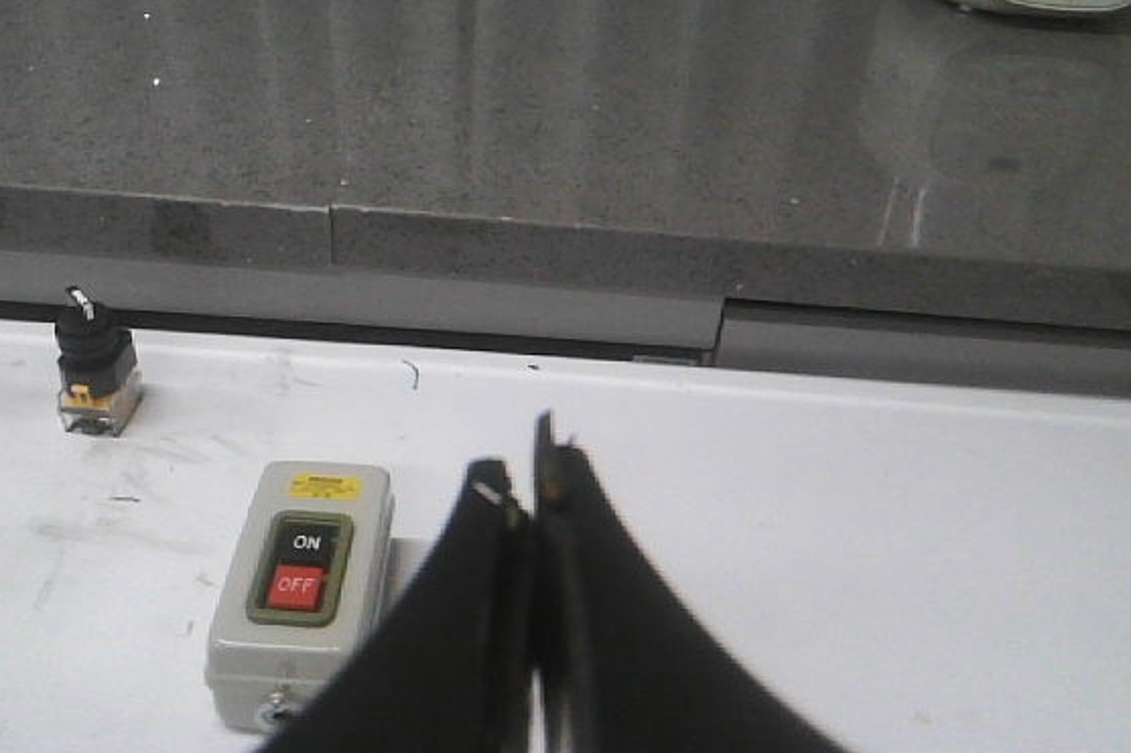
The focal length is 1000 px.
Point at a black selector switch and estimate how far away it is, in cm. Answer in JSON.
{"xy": [94, 362], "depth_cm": 49.1}
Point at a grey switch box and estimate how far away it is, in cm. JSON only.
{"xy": [299, 593], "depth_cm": 37.3}
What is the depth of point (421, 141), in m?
0.611
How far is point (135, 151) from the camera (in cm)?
57.7
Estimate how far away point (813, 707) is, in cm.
40.6
